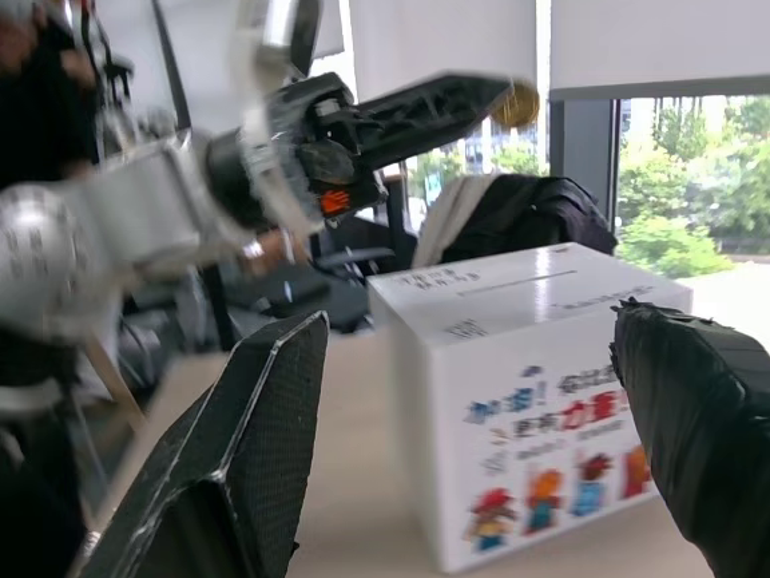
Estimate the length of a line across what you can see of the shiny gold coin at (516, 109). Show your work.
Actual size ≈ 2.7 cm
Opposite edges: (502, 129), (535, 85)
Size in pixels = sqrt((535 - 502)^2 + (129 - 85)^2) = 55 px
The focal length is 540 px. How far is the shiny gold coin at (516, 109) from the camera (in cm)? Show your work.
Distance = focal length * actual size / size in pixels = 540 * 2.7 / 55 = 26.5 cm
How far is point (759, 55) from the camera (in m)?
0.77
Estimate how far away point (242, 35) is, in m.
0.22
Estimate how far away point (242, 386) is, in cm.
7.1
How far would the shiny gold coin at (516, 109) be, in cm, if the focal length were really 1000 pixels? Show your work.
Distance = focal length * actual size / size in pixels = 1000 * 2.7 / 55 = 49.1 cm
